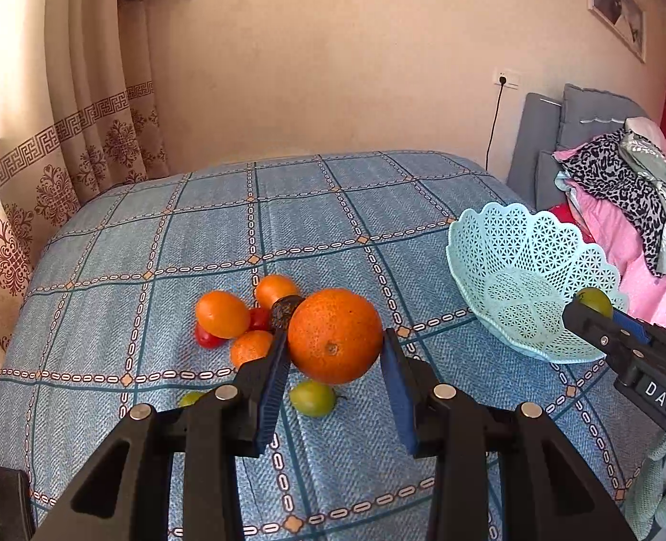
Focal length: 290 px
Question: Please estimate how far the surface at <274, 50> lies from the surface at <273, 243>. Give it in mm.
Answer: Close to 929 mm.

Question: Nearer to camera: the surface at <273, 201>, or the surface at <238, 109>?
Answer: The surface at <273, 201>, I think.

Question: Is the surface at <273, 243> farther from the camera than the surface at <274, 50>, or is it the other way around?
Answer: The surface at <274, 50> sits farther back.

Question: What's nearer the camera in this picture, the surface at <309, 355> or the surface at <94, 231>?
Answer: Looks like the surface at <309, 355>.

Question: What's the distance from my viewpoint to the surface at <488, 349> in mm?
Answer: Estimated at 235 mm.

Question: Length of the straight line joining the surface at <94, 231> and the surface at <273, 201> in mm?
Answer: They're about 296 mm apart.

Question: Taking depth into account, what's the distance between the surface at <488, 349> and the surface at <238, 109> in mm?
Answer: The distance is about 1117 mm.

